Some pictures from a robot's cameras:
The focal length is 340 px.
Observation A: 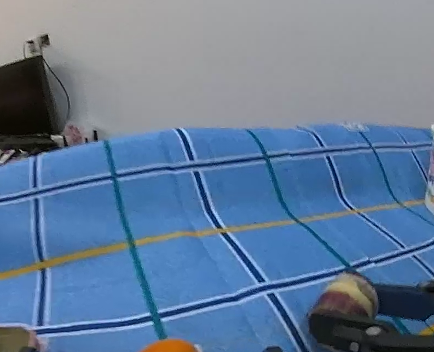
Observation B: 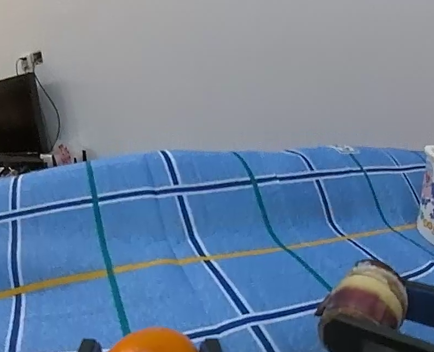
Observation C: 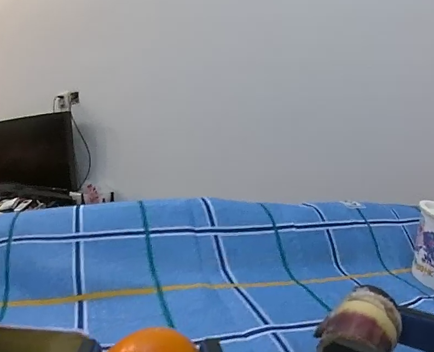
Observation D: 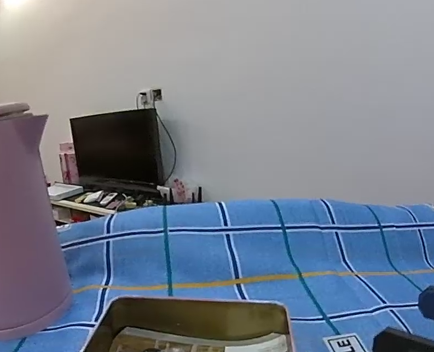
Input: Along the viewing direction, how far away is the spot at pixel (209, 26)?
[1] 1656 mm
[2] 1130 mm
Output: 1
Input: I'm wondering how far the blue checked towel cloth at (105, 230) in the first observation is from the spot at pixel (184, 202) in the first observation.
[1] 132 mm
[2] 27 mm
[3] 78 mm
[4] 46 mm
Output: 3
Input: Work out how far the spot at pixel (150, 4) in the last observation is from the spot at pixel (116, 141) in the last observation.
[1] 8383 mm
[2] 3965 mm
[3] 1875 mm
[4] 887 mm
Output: 4
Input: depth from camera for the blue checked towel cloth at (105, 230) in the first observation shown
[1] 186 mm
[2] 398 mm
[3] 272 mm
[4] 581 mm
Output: 3
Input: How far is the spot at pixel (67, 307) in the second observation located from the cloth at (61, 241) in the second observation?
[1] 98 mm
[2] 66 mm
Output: 2
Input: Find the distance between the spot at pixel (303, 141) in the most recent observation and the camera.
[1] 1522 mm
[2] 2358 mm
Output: 1
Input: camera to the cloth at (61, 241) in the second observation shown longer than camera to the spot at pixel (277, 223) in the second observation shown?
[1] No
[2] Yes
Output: 1
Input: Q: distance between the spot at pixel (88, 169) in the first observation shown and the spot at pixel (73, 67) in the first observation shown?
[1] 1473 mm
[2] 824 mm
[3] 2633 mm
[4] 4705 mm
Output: 1
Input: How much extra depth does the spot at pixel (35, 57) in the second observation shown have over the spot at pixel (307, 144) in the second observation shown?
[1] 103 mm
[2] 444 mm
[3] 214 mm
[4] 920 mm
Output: 3
